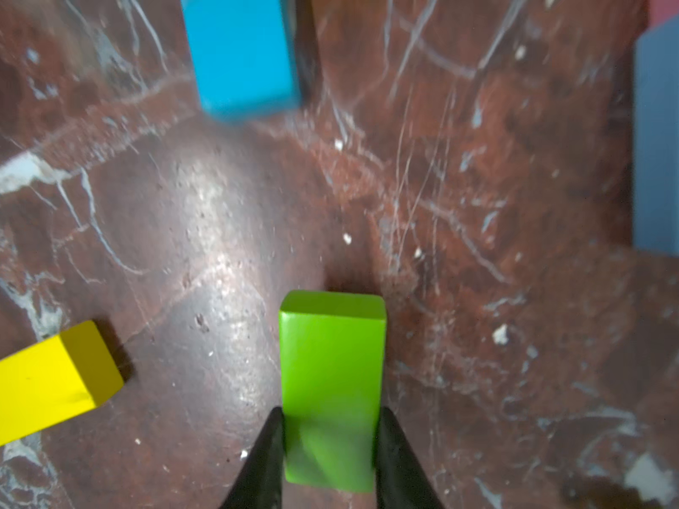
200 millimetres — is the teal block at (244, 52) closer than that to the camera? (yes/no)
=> yes
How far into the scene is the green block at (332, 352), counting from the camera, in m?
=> 0.078 metres
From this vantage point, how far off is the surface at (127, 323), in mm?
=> 116 millimetres
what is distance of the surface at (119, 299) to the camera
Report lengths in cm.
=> 11.4 centimetres
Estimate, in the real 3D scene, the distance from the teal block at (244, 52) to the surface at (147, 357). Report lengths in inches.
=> 4.5 inches
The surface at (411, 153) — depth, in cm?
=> 9.9 centimetres
